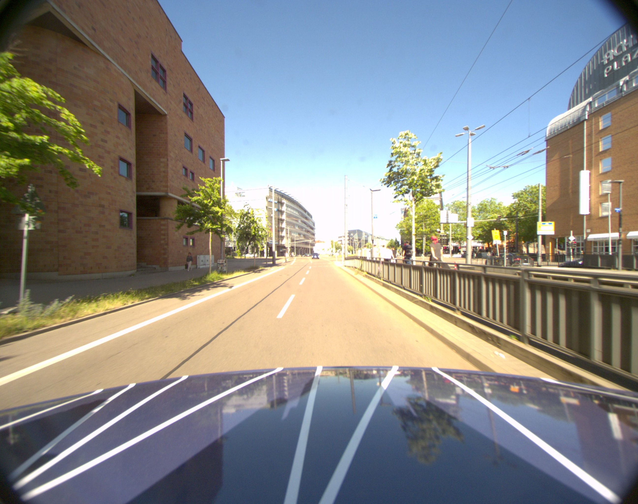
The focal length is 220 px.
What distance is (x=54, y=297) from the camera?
8369 mm

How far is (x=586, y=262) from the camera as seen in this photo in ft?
43.1

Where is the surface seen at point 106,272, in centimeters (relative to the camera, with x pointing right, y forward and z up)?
(-1257, 1318, -108)

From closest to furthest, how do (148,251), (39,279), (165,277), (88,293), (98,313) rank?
(98,313) → (88,293) → (39,279) → (165,277) → (148,251)

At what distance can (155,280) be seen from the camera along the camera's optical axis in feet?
45.2

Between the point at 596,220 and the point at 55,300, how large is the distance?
4993cm

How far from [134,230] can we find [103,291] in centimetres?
726

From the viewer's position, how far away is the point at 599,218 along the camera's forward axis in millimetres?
28555

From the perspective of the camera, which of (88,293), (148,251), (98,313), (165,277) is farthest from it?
(148,251)

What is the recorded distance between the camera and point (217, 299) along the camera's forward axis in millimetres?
8575

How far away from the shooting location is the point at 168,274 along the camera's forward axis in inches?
684

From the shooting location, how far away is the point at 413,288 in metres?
6.23

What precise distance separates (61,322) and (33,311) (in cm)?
56

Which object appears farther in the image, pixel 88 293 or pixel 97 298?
pixel 88 293

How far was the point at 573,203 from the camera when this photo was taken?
1250 inches

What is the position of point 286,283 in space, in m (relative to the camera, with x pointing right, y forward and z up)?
(-1.93, 12.88, -1.65)

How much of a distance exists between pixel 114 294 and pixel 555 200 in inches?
2041

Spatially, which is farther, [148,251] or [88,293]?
[148,251]

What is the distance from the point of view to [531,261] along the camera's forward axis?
16.6 m

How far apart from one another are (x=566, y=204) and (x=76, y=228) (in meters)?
53.4

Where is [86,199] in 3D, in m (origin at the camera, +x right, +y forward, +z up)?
(-12.91, 12.39, 3.01)

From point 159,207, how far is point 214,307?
854 inches
